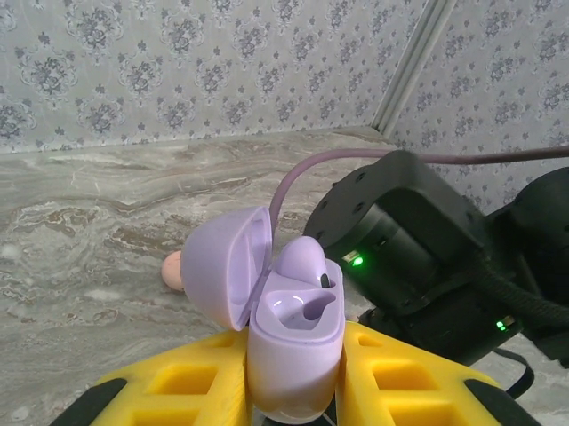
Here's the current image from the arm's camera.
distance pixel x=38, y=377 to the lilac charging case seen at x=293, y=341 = 32.0 cm
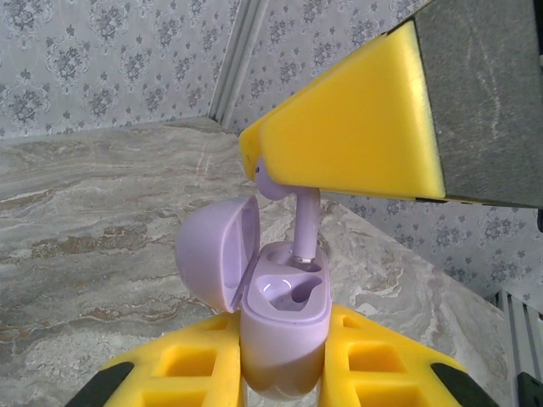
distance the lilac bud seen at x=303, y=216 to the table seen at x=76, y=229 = 37.0 cm
